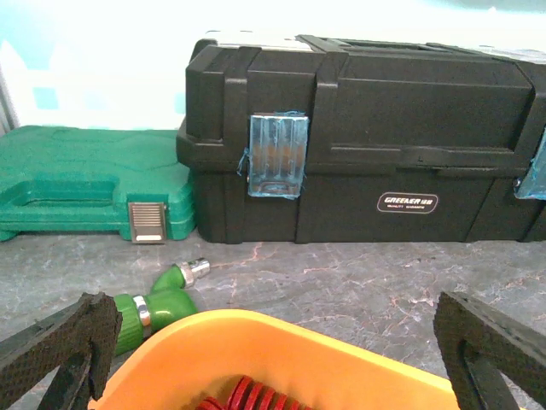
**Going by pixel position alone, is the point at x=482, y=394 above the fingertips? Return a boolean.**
false

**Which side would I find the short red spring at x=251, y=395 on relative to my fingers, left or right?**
left

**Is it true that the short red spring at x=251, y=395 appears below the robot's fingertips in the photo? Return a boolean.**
true

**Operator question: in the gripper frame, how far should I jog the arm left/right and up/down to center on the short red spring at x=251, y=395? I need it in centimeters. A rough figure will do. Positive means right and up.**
(-2, -9)

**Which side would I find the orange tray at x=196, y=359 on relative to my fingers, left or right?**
left

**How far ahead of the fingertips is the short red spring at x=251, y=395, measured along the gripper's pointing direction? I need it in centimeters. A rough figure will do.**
4

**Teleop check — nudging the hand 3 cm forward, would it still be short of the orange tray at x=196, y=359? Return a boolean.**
true

